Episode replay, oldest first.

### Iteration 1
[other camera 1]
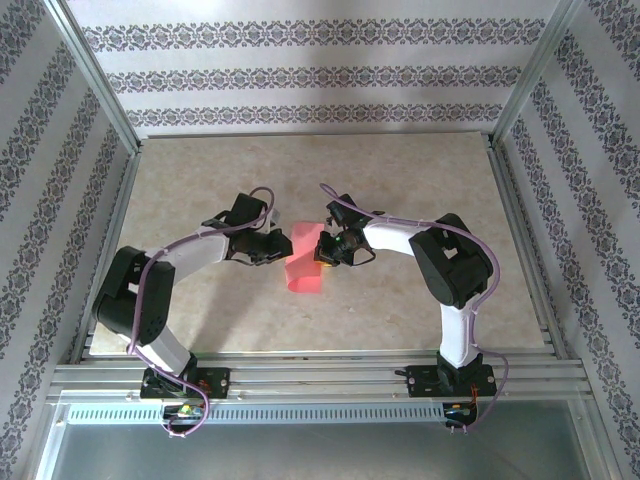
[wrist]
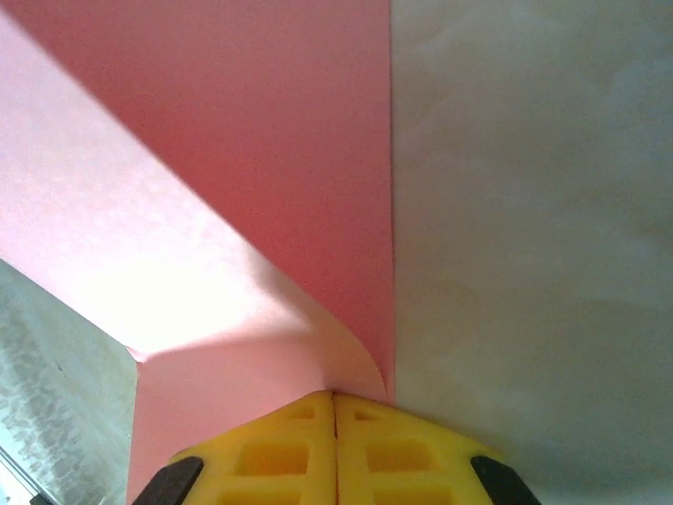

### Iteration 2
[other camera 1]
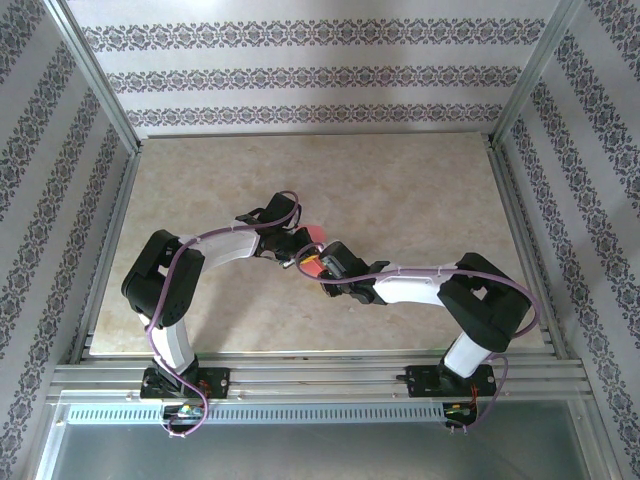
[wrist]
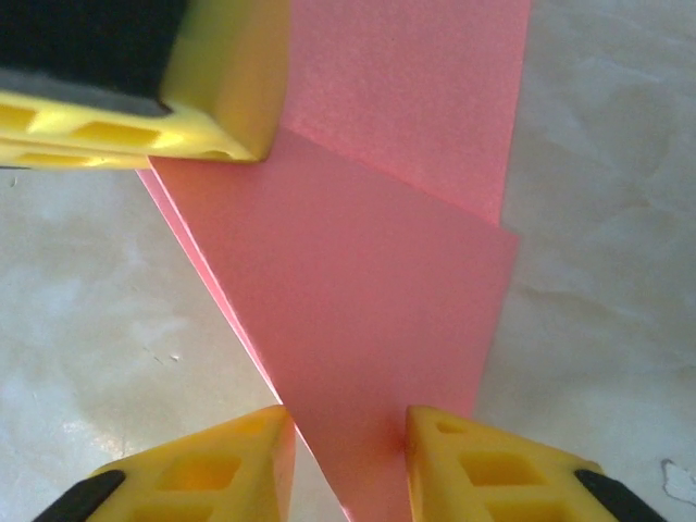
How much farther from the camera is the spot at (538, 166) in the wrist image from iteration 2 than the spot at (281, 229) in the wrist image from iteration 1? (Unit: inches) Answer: 1.4 inches
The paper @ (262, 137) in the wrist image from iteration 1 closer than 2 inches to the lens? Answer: no
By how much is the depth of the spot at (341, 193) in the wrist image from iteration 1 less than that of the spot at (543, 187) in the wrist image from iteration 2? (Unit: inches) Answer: 1.7 inches
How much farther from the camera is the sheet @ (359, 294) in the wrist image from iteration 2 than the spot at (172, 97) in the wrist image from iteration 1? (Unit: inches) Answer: 0.8 inches
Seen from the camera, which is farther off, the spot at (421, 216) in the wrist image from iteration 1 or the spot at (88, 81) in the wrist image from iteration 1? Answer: the spot at (88, 81) in the wrist image from iteration 1
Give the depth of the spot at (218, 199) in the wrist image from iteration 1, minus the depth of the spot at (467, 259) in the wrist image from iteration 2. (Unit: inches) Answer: -0.9 inches
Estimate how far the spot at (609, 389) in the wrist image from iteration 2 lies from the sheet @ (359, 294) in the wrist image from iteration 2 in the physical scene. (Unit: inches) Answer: 2.6 inches
